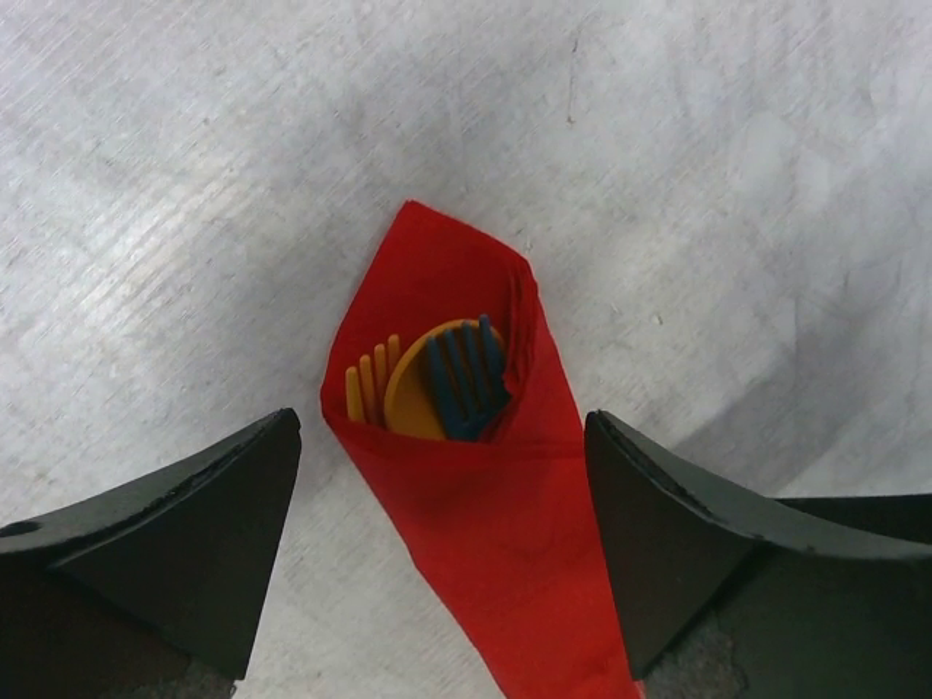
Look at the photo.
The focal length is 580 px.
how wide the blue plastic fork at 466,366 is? 20 mm.
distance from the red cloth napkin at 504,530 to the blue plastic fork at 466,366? 50 mm.
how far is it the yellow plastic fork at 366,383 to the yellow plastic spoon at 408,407 13 mm.
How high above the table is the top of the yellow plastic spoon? 15 mm.
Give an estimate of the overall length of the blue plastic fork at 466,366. 30 mm.
